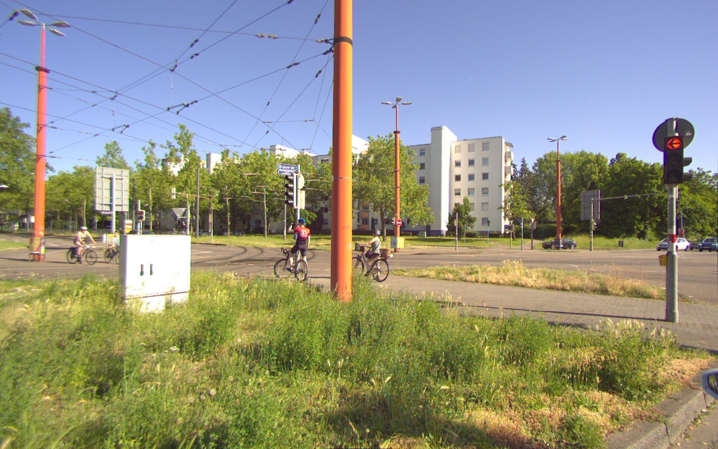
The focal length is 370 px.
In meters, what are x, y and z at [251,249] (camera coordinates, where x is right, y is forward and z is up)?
(-9.07, 30.16, -1.78)

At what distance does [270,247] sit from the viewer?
3244 cm

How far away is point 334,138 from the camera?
7642 mm

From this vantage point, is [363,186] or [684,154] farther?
[363,186]

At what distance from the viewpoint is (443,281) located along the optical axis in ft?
36.9

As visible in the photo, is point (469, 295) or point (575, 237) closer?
point (469, 295)

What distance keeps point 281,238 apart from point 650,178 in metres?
53.5

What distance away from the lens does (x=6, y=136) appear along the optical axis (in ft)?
179

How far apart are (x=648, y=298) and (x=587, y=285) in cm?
171

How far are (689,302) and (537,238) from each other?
5299cm

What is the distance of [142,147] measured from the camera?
50366 mm

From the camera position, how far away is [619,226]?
58.8 meters

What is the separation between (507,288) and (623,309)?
3.00 meters

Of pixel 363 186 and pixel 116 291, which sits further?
pixel 363 186

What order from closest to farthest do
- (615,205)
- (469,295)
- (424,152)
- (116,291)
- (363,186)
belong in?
(116,291), (469,295), (363,186), (615,205), (424,152)

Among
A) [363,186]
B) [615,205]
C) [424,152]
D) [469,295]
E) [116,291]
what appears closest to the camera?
[116,291]

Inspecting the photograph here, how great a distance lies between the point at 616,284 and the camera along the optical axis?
9807 millimetres

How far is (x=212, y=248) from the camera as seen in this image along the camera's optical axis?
31192 millimetres

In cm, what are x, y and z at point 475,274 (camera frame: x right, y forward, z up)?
(376, 1214, -149)

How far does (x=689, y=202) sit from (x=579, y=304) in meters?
73.6

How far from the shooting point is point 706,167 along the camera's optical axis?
6925cm

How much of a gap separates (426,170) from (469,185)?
30.3 ft

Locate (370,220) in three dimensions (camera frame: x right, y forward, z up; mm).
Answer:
(1837, 78143, 1321)
